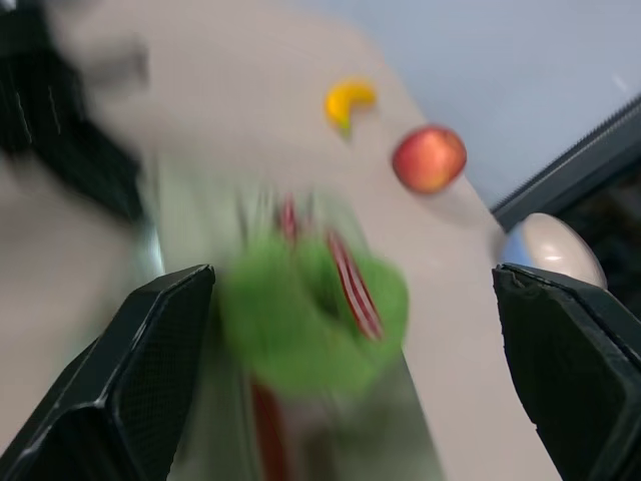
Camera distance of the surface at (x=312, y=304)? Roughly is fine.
12 centimeters.
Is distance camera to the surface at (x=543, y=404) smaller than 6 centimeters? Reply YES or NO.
NO.
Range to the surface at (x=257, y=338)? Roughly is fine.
11 centimeters.
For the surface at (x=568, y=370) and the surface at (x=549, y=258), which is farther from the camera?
The surface at (x=549, y=258).
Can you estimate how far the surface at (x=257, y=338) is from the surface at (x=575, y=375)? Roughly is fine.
8 centimeters.
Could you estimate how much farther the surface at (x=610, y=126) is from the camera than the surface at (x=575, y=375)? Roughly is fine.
63 centimeters.
